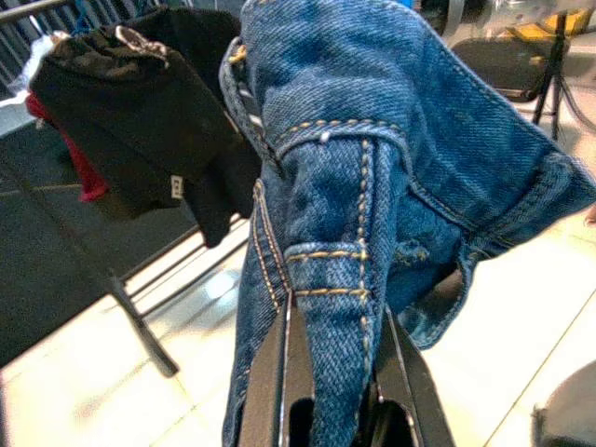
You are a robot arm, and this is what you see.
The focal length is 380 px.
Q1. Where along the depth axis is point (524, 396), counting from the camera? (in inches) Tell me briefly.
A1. 32.8 in from the camera.

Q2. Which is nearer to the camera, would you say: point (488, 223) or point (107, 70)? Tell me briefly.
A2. Point (488, 223), by the look of it.

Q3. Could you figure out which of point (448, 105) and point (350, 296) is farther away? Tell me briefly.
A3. Point (448, 105) is the more distant one.

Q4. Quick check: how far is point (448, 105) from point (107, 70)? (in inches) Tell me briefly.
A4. It's about 31.1 in.

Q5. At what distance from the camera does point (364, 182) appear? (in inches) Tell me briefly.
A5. Maybe 3.2 in.

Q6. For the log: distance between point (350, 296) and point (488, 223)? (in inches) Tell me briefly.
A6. I get 3.1 in.

